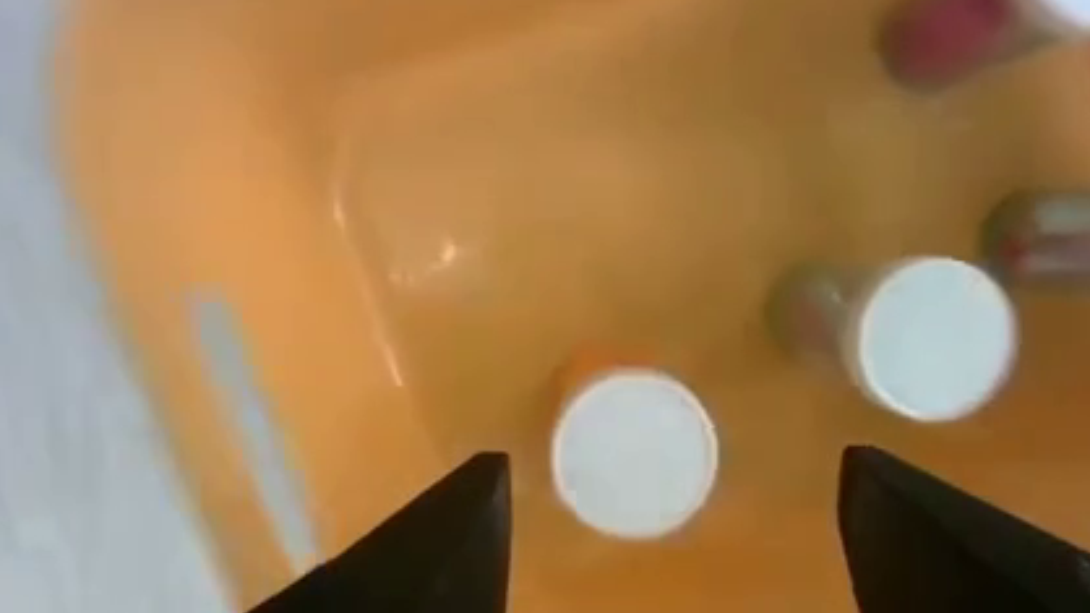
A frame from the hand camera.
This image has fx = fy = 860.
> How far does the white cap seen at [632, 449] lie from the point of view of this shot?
around 12.8cm
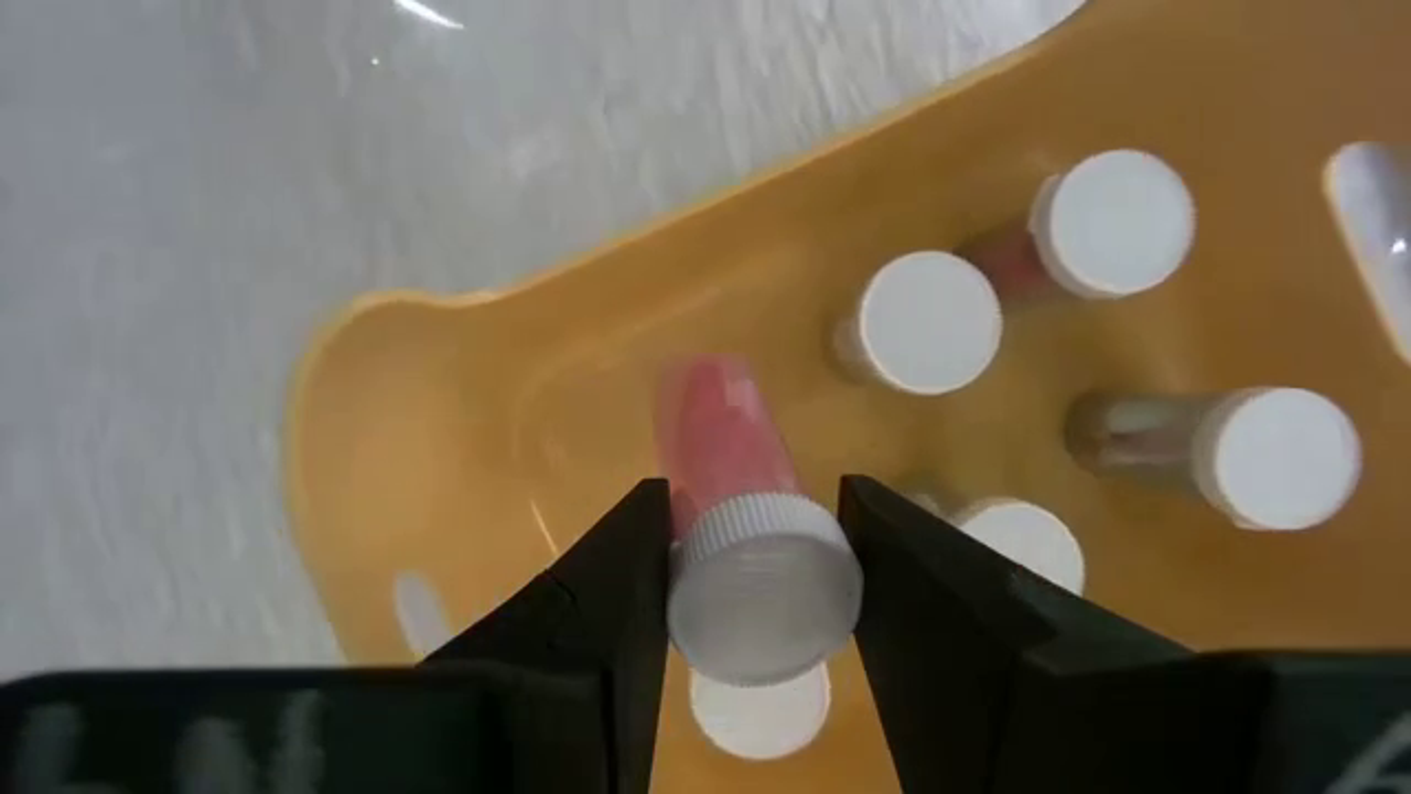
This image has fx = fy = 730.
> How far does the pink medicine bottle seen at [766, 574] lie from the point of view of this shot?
around 8.6cm
